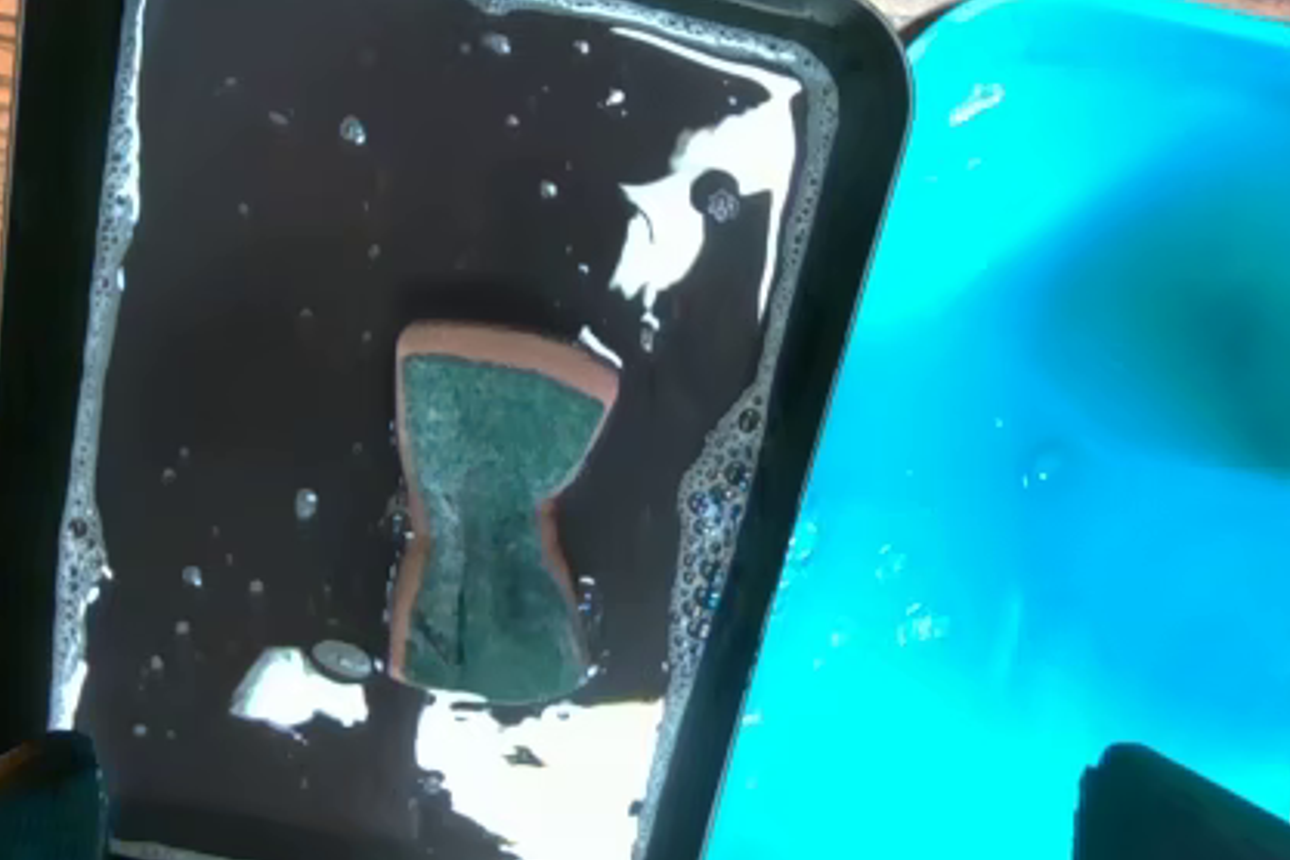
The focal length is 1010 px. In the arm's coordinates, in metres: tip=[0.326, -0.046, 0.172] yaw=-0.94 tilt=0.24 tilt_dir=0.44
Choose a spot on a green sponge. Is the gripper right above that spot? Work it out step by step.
Green sponge: pixel (505, 394)
Spot straight below the gripper: (562, 435)
Offset right in the image ≈ -0.014 m
Offset up in the image ≈ 0.010 m
Image right, in the arm's axes = (cos(yaw), sin(yaw)) = (cos(-0.94), sin(-0.94)) = (0.590, -0.808)
Image up, in the arm's axes = (-sin(yaw), cos(yaw)) = (0.808, 0.590)
Move = offset right · image right + offset up · image up = -0.014 · (0.590, -0.808) + 0.010 · (0.808, 0.590) = (0.000, 0.017) m
Goal = tip + move = (0.326, -0.046) + (0.000, 0.017) = (0.326, -0.029) m
Length of the move = √(0.000² + 0.017²) = 0.017 m
Lined up (within 0.02 m)? 0.017 < 0.02, so yes
